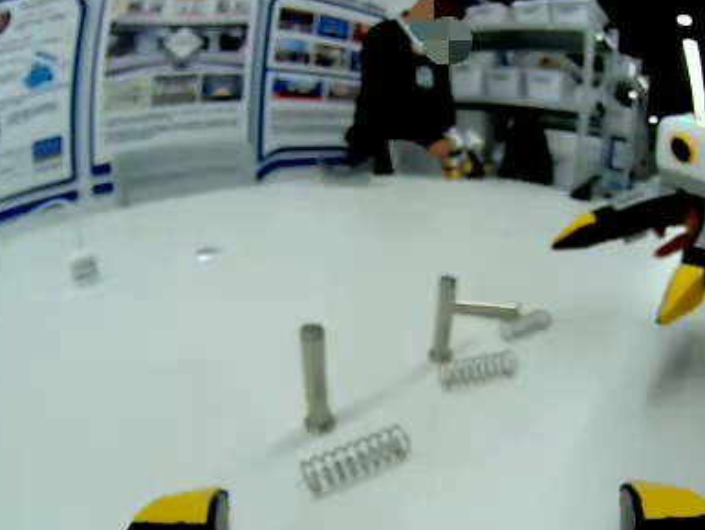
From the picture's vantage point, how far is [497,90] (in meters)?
2.519

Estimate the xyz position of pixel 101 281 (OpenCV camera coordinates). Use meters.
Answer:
(-0.303, 0.010, 0.397)

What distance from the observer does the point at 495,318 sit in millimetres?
318

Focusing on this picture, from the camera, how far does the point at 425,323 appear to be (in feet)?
1.014

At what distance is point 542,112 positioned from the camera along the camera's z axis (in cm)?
245.1

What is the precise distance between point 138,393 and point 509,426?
23.0 centimetres

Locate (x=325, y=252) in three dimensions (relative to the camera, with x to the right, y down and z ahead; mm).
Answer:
(-35, -16, 490)

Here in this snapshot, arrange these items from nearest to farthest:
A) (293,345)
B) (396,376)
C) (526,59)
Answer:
(396,376), (293,345), (526,59)

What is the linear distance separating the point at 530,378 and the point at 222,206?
74.0cm

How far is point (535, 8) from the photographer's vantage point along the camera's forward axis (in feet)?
6.530

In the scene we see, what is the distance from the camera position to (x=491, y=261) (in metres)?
0.474

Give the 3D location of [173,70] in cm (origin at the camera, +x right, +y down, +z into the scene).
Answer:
(-103.1, -108.7, 181.0)

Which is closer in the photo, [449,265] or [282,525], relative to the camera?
[282,525]

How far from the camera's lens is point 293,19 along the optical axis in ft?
7.103

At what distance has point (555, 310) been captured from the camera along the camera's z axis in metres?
0.332

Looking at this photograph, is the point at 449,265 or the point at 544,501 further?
the point at 449,265

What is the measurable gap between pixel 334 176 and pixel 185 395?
928 millimetres

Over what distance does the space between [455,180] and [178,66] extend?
165.4 cm

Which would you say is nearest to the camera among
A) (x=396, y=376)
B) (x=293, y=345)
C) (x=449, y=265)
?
(x=396, y=376)

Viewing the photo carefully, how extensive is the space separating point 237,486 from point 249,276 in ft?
0.902

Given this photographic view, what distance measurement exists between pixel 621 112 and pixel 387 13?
195.7 centimetres

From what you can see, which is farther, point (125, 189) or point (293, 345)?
point (125, 189)

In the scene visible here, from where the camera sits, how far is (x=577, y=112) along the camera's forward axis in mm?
2061
